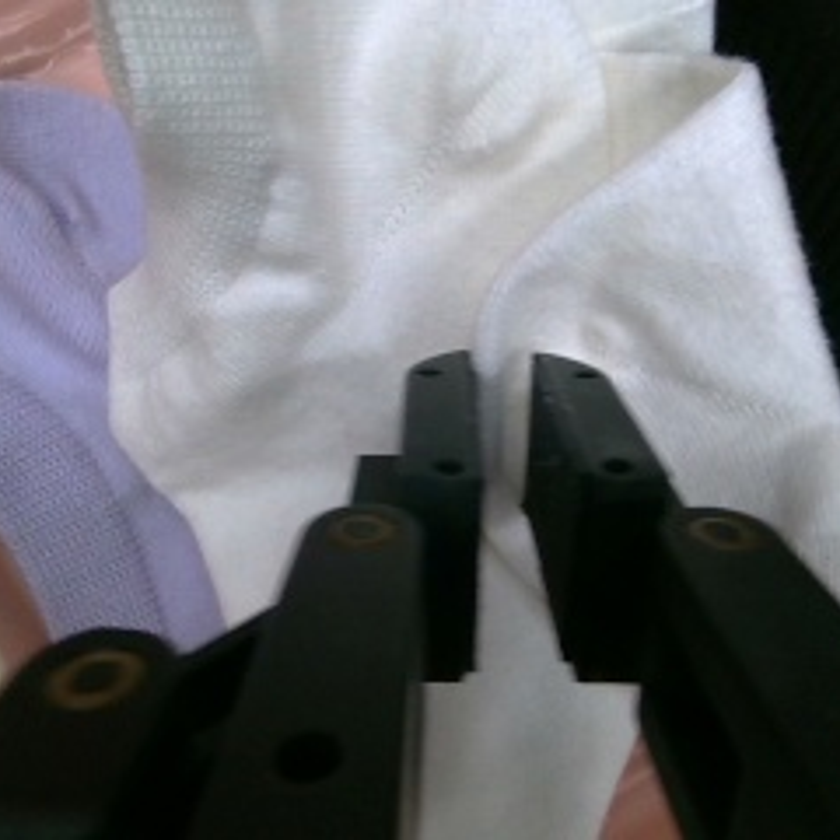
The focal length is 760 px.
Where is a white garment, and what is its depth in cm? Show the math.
Position in the image: (453, 176)
Opposite edges: (163, 487), (797, 254)
Size in the image = √((797 − 163)² + (487 − 254)²) = 675 px
Actual size ≈ 9.6 cm
Distance from the camera = focal length × actual size ÷ size in the image = 760 × 9.6 ÷ 675 = 10.8 cm
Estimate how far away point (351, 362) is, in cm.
10.0
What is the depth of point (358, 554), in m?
0.070
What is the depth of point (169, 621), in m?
0.128
